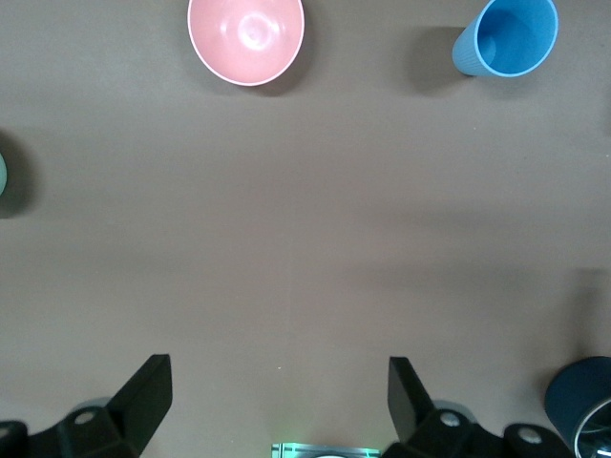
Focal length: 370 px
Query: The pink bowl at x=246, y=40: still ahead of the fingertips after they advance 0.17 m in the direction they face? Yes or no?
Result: yes
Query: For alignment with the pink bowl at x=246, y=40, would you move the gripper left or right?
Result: Relative to the end effector, the pink bowl at x=246, y=40 falls on the left.
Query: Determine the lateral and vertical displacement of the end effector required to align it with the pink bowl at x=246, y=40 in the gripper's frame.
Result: The sideways and vertical offset from the gripper's axis to the pink bowl at x=246, y=40 is 0.064 m to the left and 0.265 m up.
